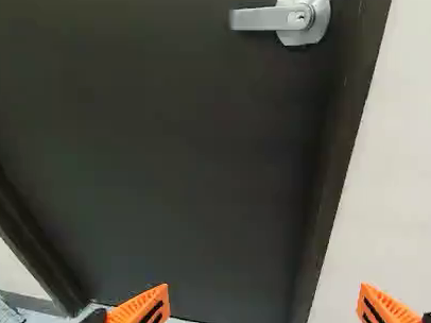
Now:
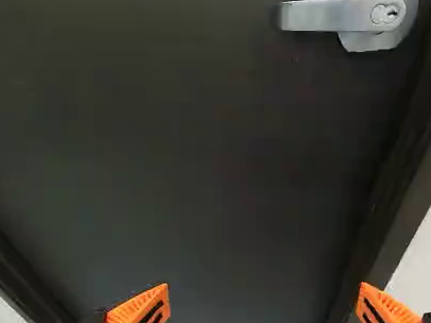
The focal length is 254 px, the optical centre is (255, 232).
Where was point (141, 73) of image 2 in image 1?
[135, 64]
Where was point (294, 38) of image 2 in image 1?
[243, 36]
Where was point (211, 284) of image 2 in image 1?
[197, 247]
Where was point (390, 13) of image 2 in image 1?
[299, 17]
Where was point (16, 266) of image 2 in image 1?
[32, 232]
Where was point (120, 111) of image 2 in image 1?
[119, 93]
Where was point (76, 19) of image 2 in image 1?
[87, 23]
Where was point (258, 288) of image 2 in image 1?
[236, 251]
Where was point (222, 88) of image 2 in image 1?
[195, 75]
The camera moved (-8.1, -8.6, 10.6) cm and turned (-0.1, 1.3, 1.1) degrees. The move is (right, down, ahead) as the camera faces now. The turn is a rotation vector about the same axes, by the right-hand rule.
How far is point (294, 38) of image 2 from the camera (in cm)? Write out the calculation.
In image 1: (243, 36)
Lens distortion: small
Without the rotation = (243, 36) rotated by (0.1, -1.3, -1.1) degrees = (233, 35)
Parallax in x = 233 − 294 = -61 px
Pixels from centre = 233 − 255 = -22 px
Depth = (focal length × move right − pixels from centre × move ahead) / parallax = (254 × (-8.1) − (-22) × 10.6) / (-61) = (-2057.4 − (-233.2)) / (-61) = -1824.2 / (-61) = 29.9 cm
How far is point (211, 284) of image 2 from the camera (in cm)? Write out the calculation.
In image 1: (197, 247)
Lens distortion: small
Without the rotation = (197, 247) rotated by (0.1, -1.3, -1.1) degrees = (191, 248)
Parallax in y = 248 − 284 = -36 px
Pixels from centre = 248 − 232 = 16 px
Depth = (focal length × move down − pixels from centre × move ahead) / parallax = (254 × (-8.6) − 16 × 10.6) / (-36) = (-2184.4 − 169.6) / (-36) = -2354 / (-36) = 65.4 cm
